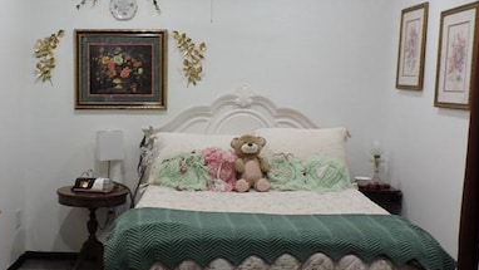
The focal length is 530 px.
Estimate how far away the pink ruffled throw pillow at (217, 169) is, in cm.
349.2
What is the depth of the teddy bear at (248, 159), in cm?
352.1
